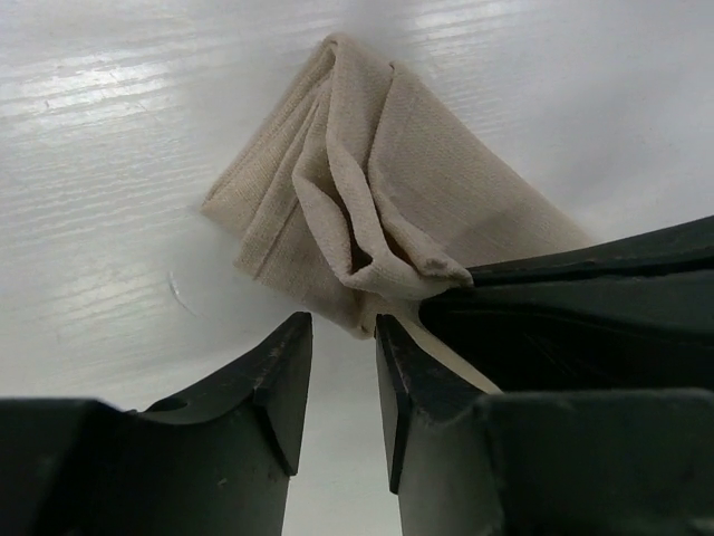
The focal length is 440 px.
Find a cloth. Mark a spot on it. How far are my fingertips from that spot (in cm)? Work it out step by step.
Where the fingertips would meet: pixel (343, 321), depth ≈ 14.9 cm
Cloth: pixel (363, 200), depth ≈ 12.1 cm
Ahead = object depth − fingertip depth = 12.1 − 14.9 = -2.8 cm
Right of the fingertips ≈ 0.7 cm
Down from the fingertips ≈ -3.7 cm
Straight-line distance = √(ahead² + right² + down²) = √((-2.8)² + 0.7² + (-3.7)²) = 4.7 cm
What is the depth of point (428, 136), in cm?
14.8
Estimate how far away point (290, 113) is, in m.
0.141
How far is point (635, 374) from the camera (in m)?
0.079
